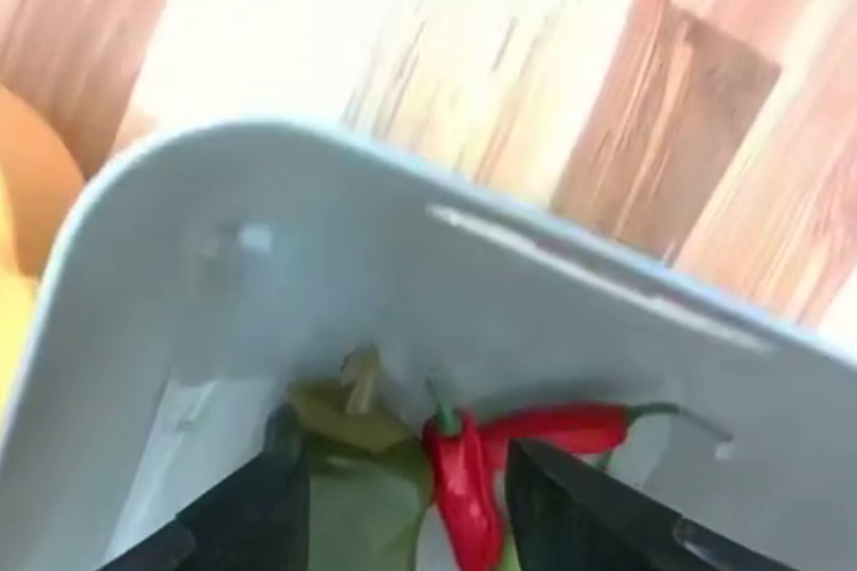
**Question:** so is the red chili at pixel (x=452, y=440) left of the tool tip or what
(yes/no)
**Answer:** No.

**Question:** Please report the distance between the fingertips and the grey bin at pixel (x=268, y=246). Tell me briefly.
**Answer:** roughly 6.7cm

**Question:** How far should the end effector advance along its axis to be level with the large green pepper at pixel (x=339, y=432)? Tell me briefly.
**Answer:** 2.5cm ahead.

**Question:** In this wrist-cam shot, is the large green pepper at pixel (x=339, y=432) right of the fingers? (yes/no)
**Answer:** No.

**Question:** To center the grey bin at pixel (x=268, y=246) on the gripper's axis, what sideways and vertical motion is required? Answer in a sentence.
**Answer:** It's 2.9cm left and 2.7cm up in the gripper's frame.

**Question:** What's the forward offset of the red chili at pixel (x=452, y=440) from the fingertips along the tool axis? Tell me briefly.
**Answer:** 3.5cm.

